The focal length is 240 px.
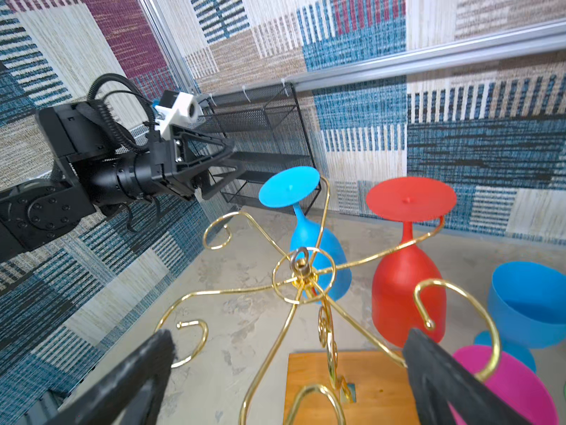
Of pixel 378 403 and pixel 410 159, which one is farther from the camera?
pixel 410 159

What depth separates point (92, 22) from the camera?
23.01 inches

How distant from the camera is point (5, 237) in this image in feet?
0.836

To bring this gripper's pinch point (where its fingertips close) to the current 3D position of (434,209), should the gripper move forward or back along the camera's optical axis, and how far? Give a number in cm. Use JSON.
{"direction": "forward", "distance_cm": 10.7}

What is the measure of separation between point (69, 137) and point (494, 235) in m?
0.816

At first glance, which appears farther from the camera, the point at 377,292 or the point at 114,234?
the point at 114,234

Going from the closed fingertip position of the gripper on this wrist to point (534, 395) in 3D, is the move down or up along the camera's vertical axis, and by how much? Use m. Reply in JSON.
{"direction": "down", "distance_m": 0.123}

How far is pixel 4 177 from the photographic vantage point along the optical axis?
507 millimetres

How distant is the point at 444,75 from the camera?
43.6 cm

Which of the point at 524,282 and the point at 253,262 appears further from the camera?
the point at 253,262

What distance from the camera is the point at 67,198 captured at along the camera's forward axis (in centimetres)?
28.8

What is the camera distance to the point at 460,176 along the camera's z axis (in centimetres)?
52.8

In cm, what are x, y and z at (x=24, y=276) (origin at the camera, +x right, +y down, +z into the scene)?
(-57.6, 13.2, 55.0)

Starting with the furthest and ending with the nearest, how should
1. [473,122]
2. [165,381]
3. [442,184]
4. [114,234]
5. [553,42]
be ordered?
[114,234] → [473,122] → [553,42] → [442,184] → [165,381]

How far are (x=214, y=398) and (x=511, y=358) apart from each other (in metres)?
0.472

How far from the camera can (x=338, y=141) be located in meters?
0.639

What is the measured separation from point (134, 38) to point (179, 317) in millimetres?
718

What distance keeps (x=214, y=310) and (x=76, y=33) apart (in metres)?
0.697

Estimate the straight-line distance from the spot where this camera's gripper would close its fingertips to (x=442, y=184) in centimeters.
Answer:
21.6

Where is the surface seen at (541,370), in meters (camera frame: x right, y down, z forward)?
(0.388, 0.222, 0.350)

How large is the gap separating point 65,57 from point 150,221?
1.364ft

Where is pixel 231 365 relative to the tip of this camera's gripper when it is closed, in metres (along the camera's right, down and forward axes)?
(-0.107, 0.248, 0.409)

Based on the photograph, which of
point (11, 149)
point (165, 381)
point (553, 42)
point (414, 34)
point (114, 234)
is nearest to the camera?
point (165, 381)

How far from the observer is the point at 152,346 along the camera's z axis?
8.4 centimetres

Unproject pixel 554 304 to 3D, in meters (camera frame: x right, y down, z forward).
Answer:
(0.349, 0.110, 0.298)

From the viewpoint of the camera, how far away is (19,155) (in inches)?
20.44

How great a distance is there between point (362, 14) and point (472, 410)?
555mm
